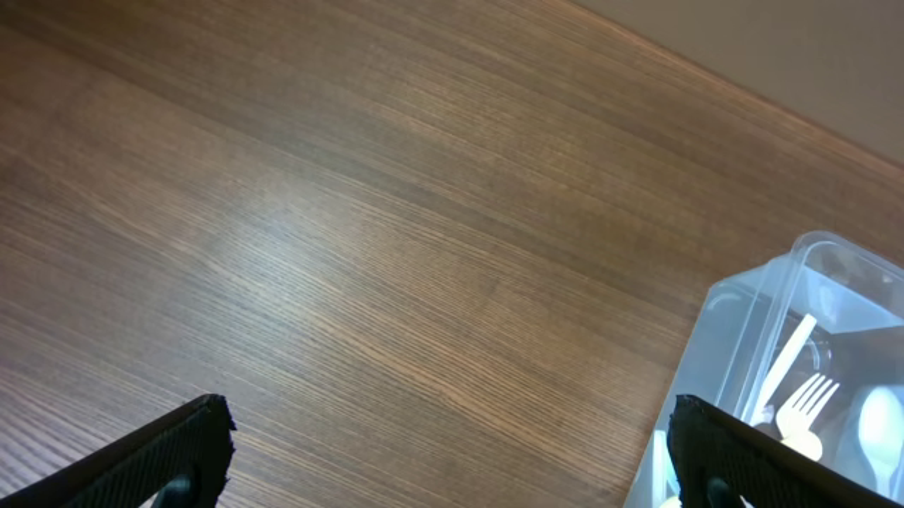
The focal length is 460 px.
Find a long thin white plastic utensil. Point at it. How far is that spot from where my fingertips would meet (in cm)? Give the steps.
Where the fingertips would meet: pixel (449, 417), depth ≈ 9.5 cm
Long thin white plastic utensil: pixel (793, 347), depth ≈ 35.6 cm
Ahead = object depth - fingertip depth = 35.6 - 9.5 = 26.1 cm
Right of the fingertips ≈ 26.7 cm
Down from the fingertips ≈ 3.9 cm
Straight-line distance = √(ahead² + right² + down²) = √(26.1² + 26.7² + 3.9²) = 37.5 cm
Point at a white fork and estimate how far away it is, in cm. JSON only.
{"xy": [798, 411], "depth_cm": 34.8}
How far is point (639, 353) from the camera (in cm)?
35.2
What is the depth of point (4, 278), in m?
0.322
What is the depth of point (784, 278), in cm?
27.7
